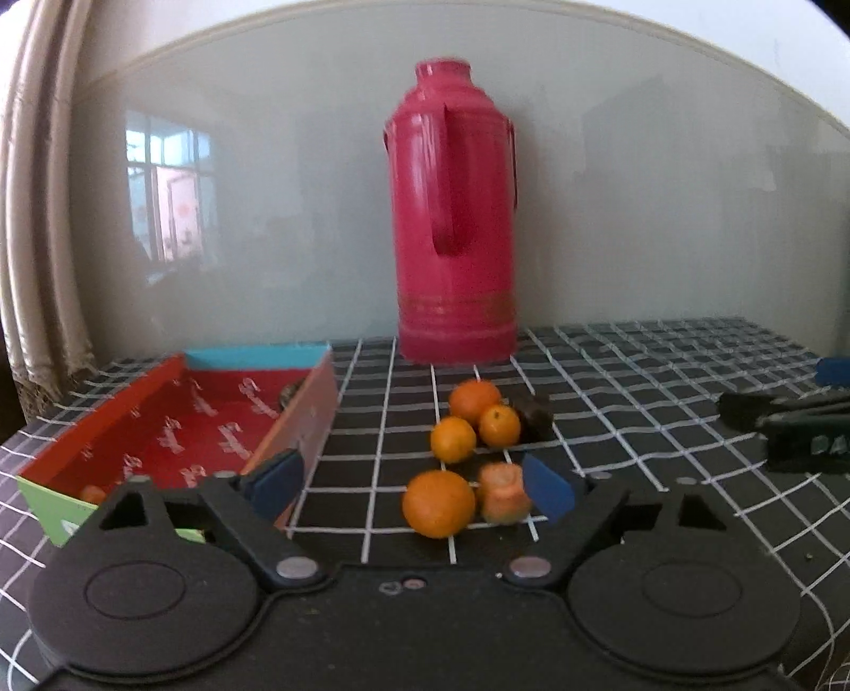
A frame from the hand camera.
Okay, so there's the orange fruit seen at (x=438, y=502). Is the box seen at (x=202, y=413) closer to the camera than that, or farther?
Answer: farther
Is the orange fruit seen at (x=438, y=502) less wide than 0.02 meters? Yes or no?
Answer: no
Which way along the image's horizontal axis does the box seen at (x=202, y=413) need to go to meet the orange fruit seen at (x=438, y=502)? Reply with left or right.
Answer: right
